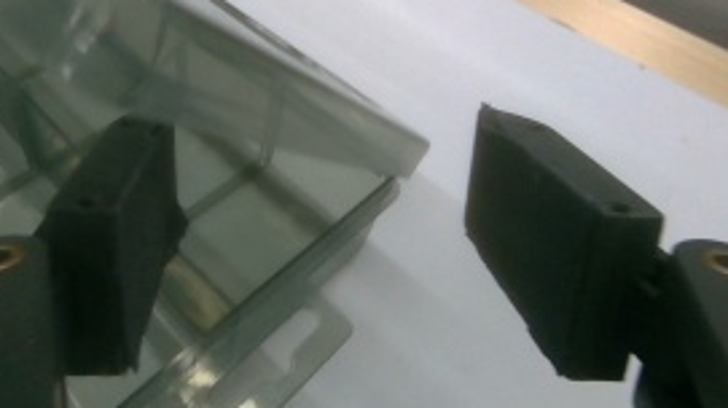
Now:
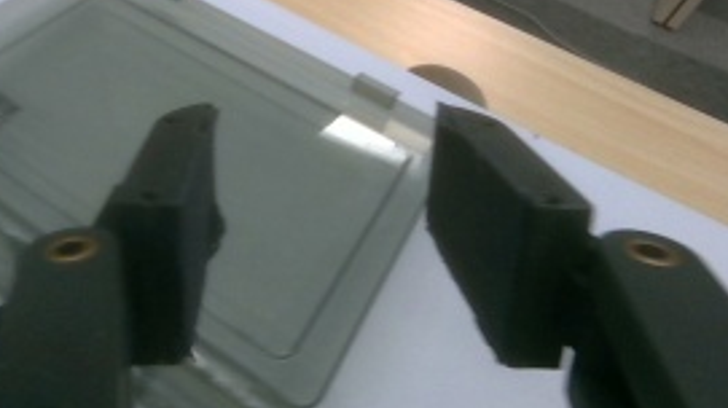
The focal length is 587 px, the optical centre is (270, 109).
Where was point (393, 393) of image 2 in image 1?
hidden
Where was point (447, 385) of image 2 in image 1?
hidden
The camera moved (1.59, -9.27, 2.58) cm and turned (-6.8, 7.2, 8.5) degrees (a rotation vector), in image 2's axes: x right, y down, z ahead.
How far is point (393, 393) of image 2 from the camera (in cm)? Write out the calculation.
In image 1: hidden, so can't triangulate
Depth by eye ≈ 19.9 cm
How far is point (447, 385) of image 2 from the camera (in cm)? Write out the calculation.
In image 1: hidden, so can't triangulate
Depth by eye ≈ 20.2 cm
